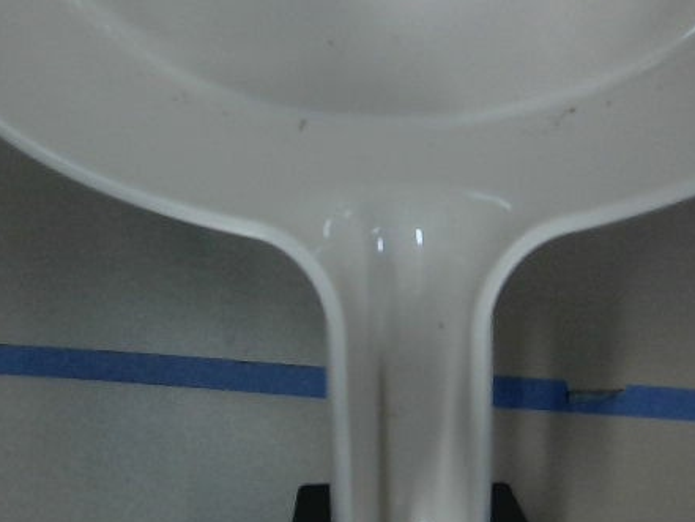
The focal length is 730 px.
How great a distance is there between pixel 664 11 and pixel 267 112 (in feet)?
0.318

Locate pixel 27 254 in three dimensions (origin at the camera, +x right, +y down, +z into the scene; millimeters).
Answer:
(-90, -2, 206)

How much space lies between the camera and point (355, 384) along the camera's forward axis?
13.6 centimetres

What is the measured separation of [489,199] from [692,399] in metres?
0.100

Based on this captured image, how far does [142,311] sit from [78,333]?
0.021 m

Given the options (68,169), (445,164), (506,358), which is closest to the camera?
(68,169)

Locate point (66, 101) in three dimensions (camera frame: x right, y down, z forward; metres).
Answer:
(-0.056, -0.032, 0.146)

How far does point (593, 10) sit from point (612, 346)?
88mm

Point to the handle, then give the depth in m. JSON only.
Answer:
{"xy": [412, 423], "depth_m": 0.136}

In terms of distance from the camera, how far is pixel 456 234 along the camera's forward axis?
0.466 ft

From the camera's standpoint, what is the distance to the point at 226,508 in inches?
8.70

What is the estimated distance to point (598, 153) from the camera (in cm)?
15.3

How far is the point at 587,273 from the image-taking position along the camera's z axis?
0.196 m

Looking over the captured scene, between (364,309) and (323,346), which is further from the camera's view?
(323,346)

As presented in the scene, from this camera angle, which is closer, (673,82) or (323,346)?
(673,82)

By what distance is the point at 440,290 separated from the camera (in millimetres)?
138

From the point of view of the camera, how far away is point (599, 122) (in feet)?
0.541

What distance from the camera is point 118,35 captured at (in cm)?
17.3
